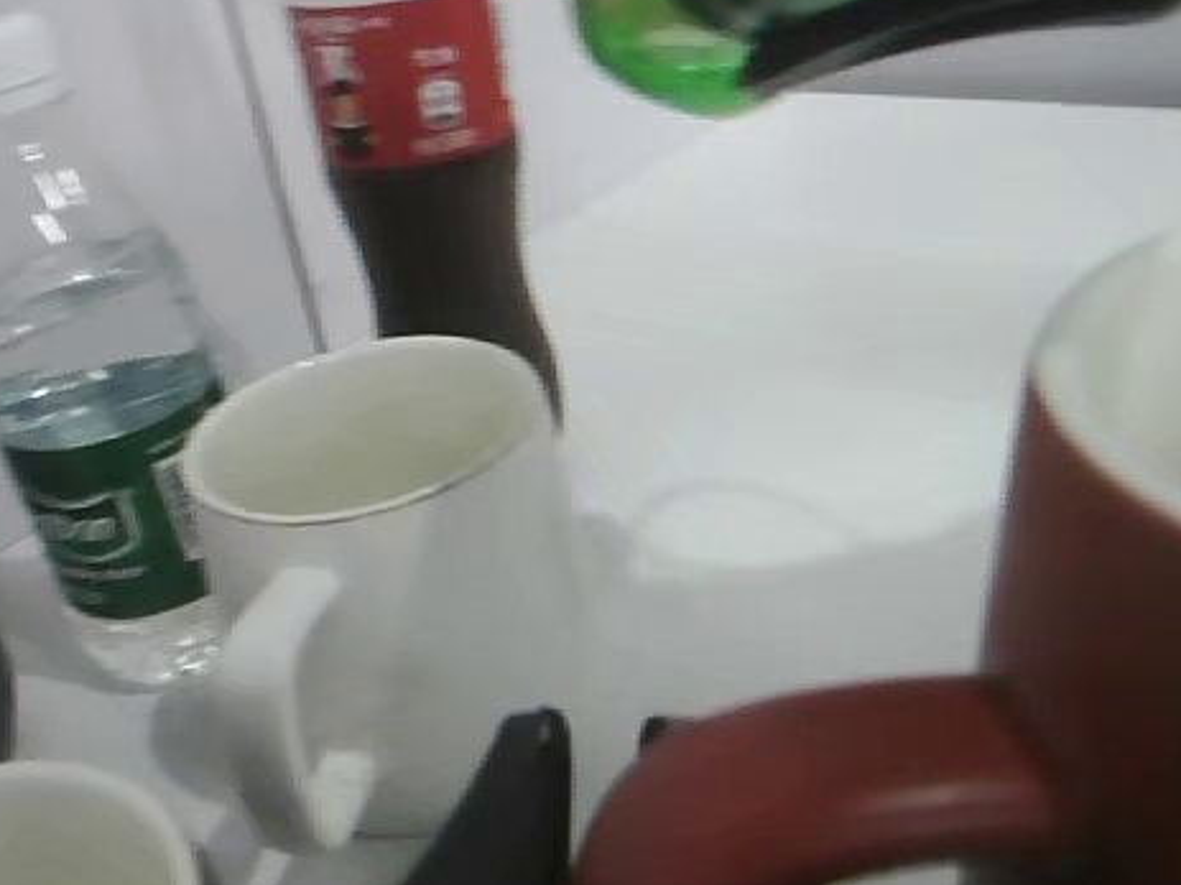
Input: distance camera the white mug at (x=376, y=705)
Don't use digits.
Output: twenty-seven centimetres
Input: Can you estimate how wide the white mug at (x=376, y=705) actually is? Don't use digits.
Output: eight centimetres
